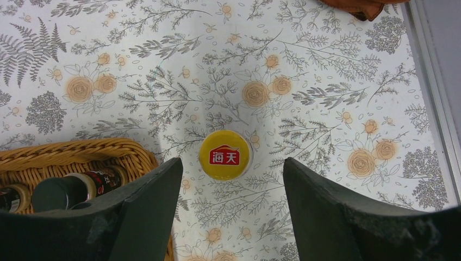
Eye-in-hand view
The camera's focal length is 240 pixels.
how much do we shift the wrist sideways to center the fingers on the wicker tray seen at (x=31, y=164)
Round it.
Left by 26 cm
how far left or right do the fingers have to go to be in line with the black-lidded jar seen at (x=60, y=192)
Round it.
Left by 16 cm
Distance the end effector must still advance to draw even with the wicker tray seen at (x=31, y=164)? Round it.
8 cm
